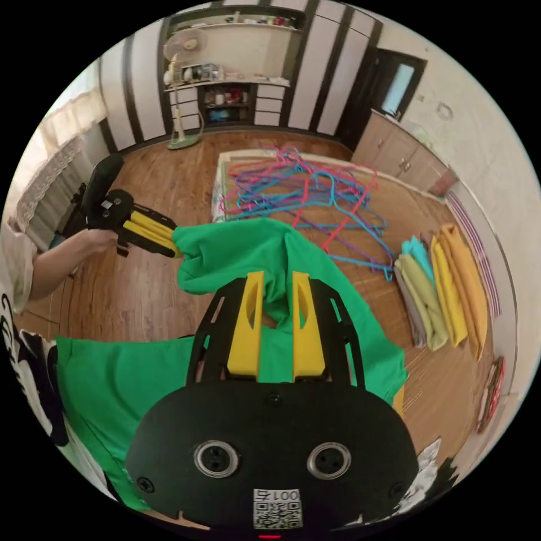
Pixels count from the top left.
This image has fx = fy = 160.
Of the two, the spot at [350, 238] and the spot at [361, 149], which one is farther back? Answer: In this photo, of the spot at [350, 238] and the spot at [361, 149], the more distant one is the spot at [361, 149].
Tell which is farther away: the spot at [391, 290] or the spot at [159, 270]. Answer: Of the spot at [391, 290] and the spot at [159, 270], the one with the larger depth is the spot at [159, 270].
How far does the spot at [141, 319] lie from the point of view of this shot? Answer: The depth of the spot at [141, 319] is 680 mm.
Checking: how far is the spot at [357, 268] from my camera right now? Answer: Looking through the camera, the spot at [357, 268] is about 331 mm away.
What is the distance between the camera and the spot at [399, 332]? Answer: The distance between the lens and the spot at [399, 332] is 284 mm.
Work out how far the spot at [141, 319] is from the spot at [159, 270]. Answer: In the real scene, the spot at [141, 319] and the spot at [159, 270] are separated by 302 mm, point to point.
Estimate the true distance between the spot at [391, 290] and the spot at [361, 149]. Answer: The real-world distance between the spot at [391, 290] and the spot at [361, 149] is approximately 1902 mm.
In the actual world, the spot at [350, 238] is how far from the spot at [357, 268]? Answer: From the spot at [350, 238] to the spot at [357, 268] it is 81 mm.
